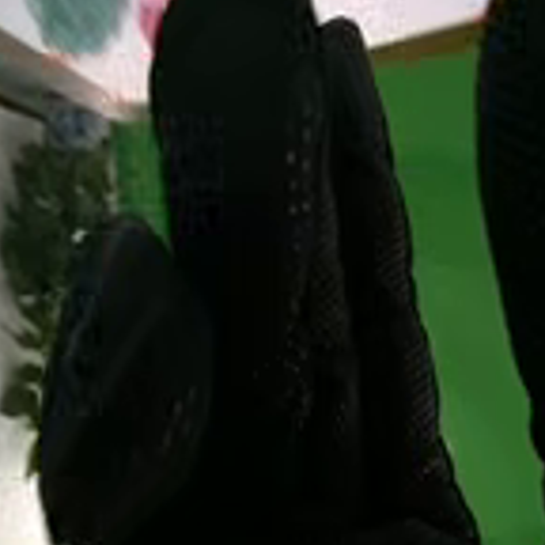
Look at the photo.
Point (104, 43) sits 20.2 centimetres from the camera.
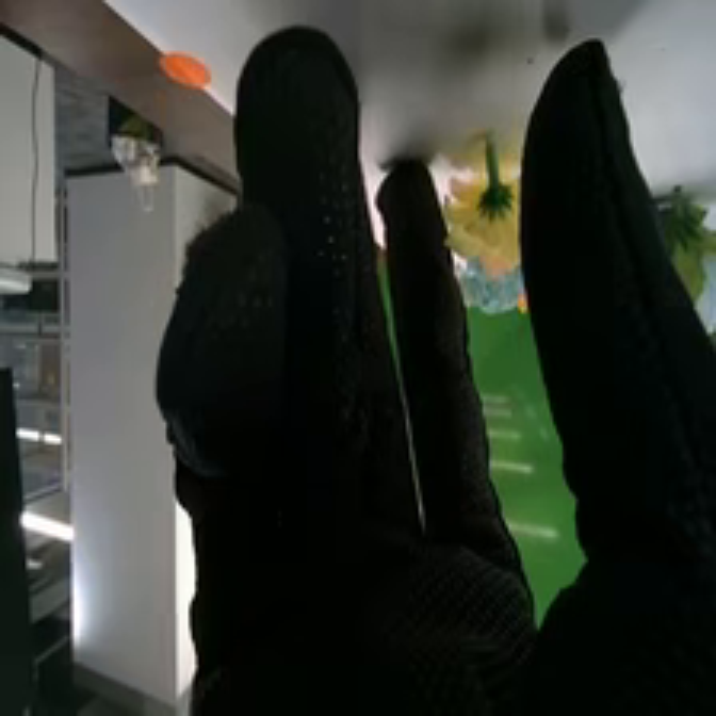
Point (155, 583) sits 277.3 centimetres from the camera.
